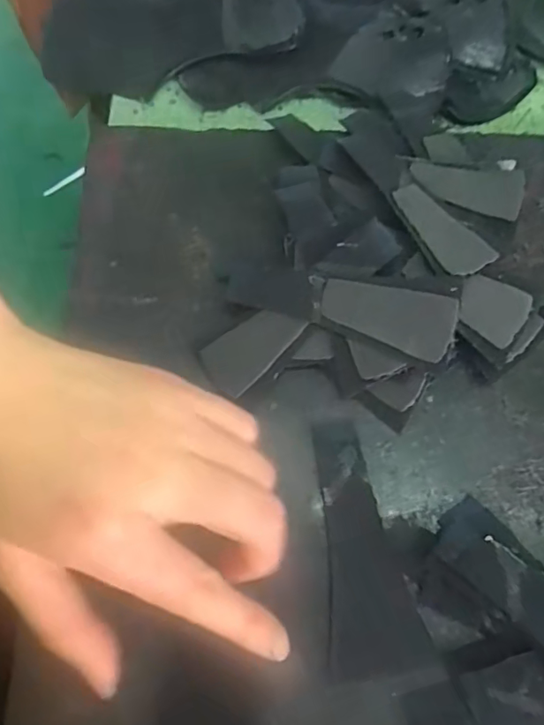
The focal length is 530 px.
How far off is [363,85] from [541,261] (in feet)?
0.47

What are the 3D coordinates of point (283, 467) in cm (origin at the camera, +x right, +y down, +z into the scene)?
(0.5, 4.6, 22.9)

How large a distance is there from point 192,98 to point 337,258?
0.16 m

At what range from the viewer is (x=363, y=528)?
222 mm

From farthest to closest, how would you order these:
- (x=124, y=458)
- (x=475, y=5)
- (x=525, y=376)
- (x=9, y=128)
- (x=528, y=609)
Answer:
1. (x=9, y=128)
2. (x=475, y=5)
3. (x=525, y=376)
4. (x=528, y=609)
5. (x=124, y=458)

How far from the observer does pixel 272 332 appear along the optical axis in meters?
0.24

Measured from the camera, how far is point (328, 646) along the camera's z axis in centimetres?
21.2

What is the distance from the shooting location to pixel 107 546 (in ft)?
0.53

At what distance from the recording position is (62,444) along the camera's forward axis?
0.17 m

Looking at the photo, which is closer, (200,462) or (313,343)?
(200,462)

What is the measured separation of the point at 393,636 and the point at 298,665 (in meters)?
0.04

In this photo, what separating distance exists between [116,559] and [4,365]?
77mm

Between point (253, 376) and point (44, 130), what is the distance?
3.849ft

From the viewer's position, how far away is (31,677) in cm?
20.3

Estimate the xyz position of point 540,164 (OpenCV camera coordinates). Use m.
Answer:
(0.141, -0.104, 0.276)

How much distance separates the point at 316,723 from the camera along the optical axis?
203mm

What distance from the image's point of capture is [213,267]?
0.843 feet

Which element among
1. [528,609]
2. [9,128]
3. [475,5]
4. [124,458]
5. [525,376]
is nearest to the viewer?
[124,458]

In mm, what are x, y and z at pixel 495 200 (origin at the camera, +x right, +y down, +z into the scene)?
(108, -78, 254)

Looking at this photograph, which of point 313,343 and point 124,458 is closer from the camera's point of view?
point 124,458

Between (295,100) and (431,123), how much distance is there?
0.09 meters

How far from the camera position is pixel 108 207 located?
0.877ft

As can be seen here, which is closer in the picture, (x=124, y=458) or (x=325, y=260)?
(x=124, y=458)
